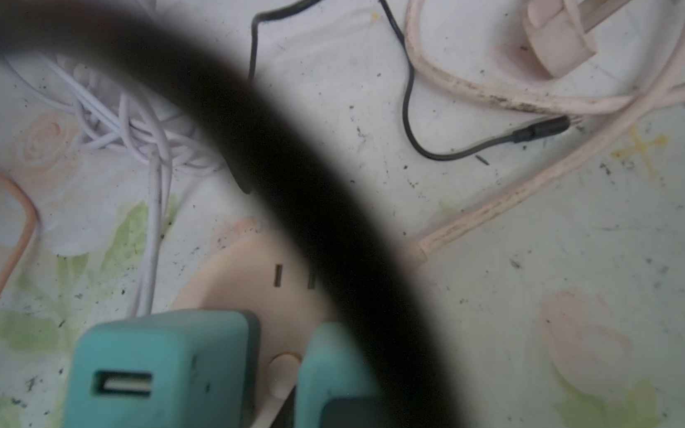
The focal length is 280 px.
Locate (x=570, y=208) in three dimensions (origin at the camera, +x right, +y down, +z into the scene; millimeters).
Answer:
(107, -2, 126)

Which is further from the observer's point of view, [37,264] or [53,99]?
[53,99]

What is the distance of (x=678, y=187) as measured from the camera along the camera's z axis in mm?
121

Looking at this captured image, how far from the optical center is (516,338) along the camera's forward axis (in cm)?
11.6

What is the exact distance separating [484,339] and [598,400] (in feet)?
0.16

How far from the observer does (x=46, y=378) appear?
145mm

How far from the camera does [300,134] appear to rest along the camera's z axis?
157 mm

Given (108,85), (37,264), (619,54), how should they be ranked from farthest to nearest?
1. (108,85)
2. (37,264)
3. (619,54)

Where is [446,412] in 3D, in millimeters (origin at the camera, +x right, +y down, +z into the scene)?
(45, 81, 113)

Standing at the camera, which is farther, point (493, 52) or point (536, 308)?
point (493, 52)

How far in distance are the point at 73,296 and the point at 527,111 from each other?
0.26m

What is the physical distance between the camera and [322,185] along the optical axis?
148 millimetres

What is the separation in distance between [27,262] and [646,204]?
32.0cm

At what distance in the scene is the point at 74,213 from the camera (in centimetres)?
16.7

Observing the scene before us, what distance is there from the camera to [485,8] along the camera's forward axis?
159mm

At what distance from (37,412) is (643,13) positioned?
0.36 m

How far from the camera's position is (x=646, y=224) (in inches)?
4.69

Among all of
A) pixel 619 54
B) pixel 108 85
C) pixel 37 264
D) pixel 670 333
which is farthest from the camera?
pixel 108 85

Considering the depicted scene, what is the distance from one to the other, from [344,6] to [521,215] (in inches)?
5.85

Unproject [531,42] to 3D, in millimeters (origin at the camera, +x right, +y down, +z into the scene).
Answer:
(88, -73, 131)

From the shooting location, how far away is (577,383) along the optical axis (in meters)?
0.11

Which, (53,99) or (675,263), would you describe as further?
(53,99)
